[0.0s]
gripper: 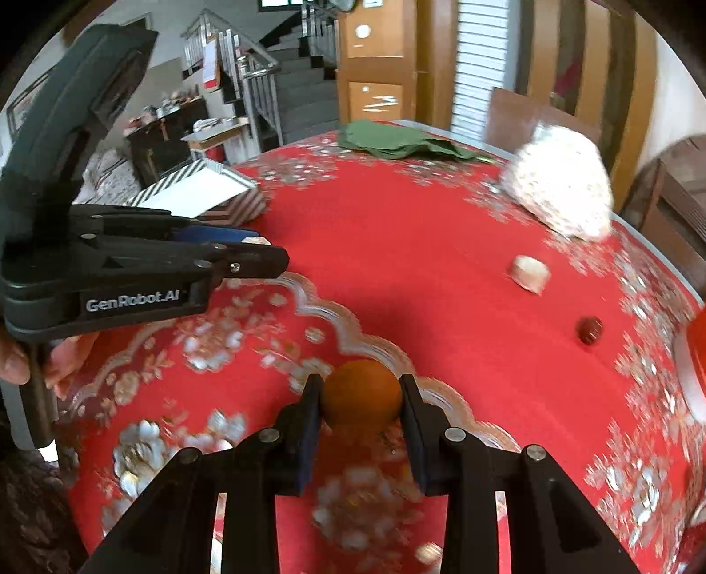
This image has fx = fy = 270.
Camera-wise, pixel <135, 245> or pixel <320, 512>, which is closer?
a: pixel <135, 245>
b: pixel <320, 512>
a
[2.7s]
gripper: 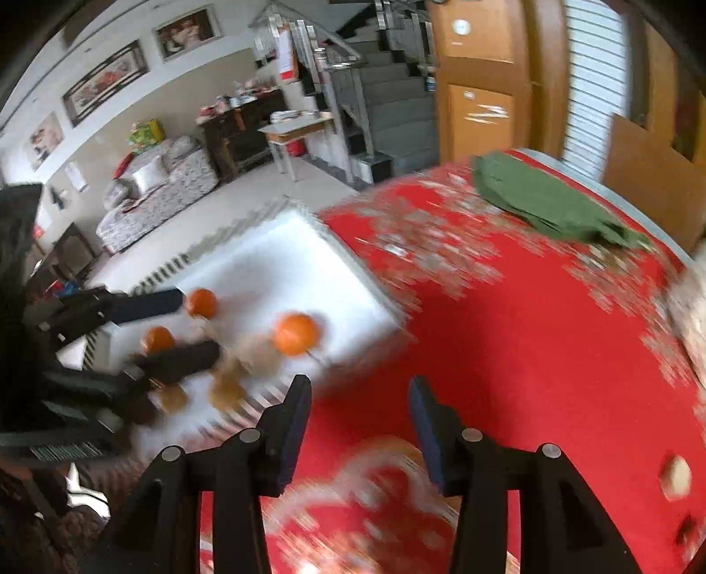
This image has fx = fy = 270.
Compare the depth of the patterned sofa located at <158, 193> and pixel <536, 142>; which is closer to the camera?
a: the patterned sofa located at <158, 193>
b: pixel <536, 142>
b
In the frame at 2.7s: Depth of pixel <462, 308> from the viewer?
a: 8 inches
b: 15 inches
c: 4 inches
a
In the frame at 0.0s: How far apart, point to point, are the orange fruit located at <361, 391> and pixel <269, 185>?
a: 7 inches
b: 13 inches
b
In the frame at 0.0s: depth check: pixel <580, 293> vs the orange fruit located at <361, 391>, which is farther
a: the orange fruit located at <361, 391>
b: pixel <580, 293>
b
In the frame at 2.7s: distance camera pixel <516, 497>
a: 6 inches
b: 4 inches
b
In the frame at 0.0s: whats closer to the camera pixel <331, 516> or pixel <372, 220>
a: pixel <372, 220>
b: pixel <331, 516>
b
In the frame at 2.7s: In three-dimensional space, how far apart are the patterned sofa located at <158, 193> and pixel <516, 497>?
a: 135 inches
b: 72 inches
a
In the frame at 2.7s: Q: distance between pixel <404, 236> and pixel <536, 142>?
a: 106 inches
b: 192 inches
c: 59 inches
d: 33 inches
d
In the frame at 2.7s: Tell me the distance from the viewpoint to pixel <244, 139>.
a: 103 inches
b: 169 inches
a
